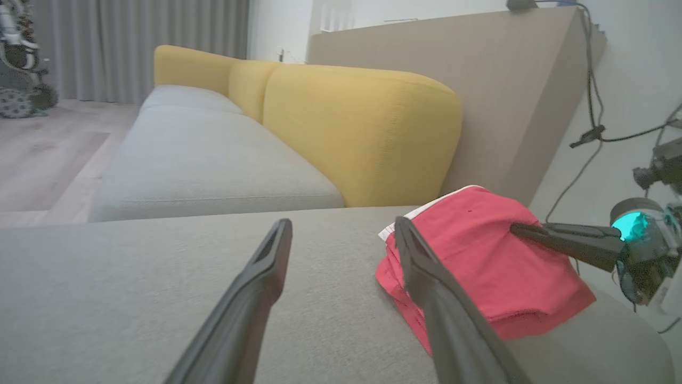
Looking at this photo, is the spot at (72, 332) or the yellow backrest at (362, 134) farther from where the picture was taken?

the yellow backrest at (362, 134)

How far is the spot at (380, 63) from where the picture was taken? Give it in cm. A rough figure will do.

approx. 116 centimeters

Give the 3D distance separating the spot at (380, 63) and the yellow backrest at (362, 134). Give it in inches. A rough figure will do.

approx. 23 inches

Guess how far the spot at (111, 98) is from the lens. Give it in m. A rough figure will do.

approx. 2.65 meters

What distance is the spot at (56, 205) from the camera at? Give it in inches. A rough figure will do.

approx. 37 inches

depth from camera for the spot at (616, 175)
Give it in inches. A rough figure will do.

approx. 28 inches

